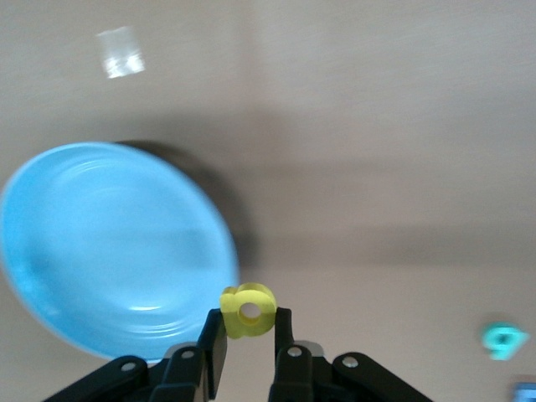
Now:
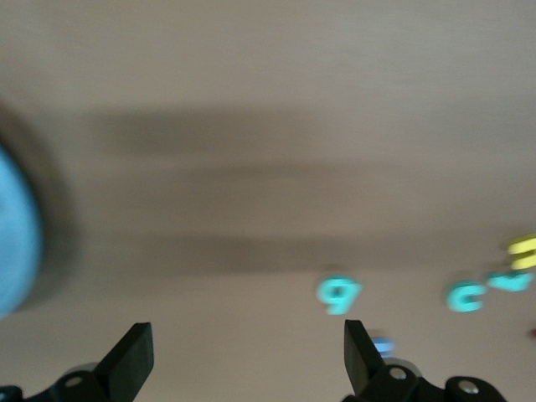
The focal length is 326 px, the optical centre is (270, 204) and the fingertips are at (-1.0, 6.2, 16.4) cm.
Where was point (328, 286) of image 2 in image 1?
[494, 333]
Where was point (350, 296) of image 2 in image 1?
[517, 344]
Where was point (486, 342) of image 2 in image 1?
out of view
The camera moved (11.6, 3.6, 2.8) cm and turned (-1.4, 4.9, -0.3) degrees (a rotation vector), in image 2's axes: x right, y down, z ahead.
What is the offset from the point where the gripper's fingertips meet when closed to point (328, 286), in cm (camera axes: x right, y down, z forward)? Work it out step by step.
Same point in image 1: (494, 333)
Lens distortion: small
With the camera's turn undone = (494, 333) rotated by (1.4, -4.9, 0.3) degrees = (453, 319)
Disparity in x = 453 - 328 = 125 px
Pixels from centre = 453 - 270 = 183 px
Depth = (focal length × move right - pixels from centre × move ahead) / disparity = (326 × 11.6 - 183 × 2.8) / 125 = (3781.6 - 512.4) / 125 = 3269.2 / 125 = 26.2 cm
Right of the camera = (x - centre x) × depth / focal length = (328 - 270) × 26.2 / 326 = 4.7 cm
Down from the camera = (y - centre y) × depth / focal length = (286 - 204) × 26.2 / 326 = 6.6 cm
From the fingertips = (right, down, depth) - fingertips = (4.7, 6.6, 26.2) - (-1.0, 6.2, 16.4) = (5.7, 0.4, 9.8) cm
Would closing now pinch that exact spot? no
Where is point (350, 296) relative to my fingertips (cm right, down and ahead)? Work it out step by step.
Same point in image 1: (517, 344)
Lens distortion: small
With the camera's turn undone = (517, 344) rotated by (1.4, -4.9, 0.3) degrees = (473, 328)
Disparity in x = 473 - 350 = 123 px
Pixels from centre = 473 - 270 = 203 px
Depth = (focal length × move right - pixels from centre × move ahead) / disparity = (326 × 11.6 - 203 × 2.8) / 123 = (3781.6 - 568.4) / 123 = 3213.2 / 123 = 26.1 cm
Right of the camera = (x - centre x) × depth / focal length = (350 - 270) × 26.1 / 326 = 6.4 cm
Down from the camera = (y - centre y) × depth / focal length = (296 - 204) × 26.1 / 326 = 7.4 cm
From the fingertips = (right, down, depth) - fingertips = (6.4, 7.4, 26.1) - (-1.0, 6.2, 16.4) = (7.4, 1.2, 9.7) cm
Would closing now pinch that exact spot? no
